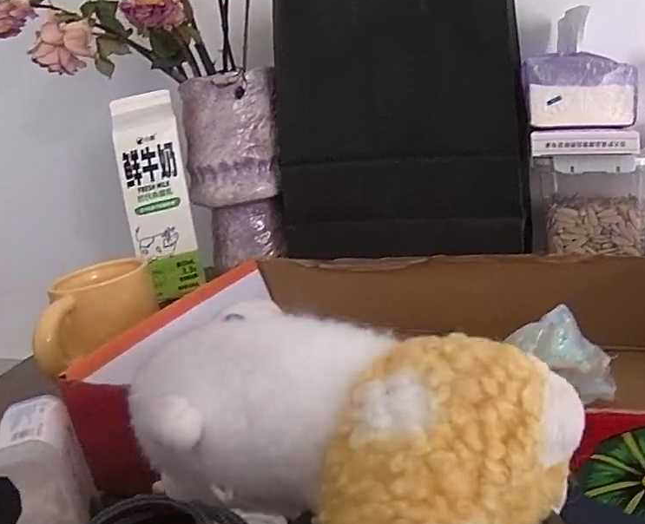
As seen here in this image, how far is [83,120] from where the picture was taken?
36.20 inches

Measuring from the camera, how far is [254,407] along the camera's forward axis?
0.460 feet

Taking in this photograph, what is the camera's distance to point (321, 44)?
0.656 meters

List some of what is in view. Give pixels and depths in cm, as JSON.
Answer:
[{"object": "white-and-yellow plush toy", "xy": [417, 492], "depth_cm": 11.1}]

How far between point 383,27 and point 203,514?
52.1cm

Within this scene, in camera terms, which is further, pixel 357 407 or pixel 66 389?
pixel 66 389

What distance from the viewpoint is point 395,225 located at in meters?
0.663

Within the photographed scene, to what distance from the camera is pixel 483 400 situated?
0.125 meters

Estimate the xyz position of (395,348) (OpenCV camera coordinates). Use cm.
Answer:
(1.6, 1.9, 14.3)

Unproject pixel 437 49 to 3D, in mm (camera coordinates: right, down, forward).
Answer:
(105, -213, 607)

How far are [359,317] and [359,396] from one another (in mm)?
365

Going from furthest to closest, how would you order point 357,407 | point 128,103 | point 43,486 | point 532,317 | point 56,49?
point 128,103
point 56,49
point 532,317
point 43,486
point 357,407

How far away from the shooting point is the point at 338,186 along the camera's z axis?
26.79 inches

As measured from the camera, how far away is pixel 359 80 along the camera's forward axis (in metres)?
0.648

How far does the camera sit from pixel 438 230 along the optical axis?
645 millimetres

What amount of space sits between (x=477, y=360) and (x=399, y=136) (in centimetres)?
53.2

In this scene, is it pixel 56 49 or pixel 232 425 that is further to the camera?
pixel 56 49

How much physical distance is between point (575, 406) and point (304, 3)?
61.3cm
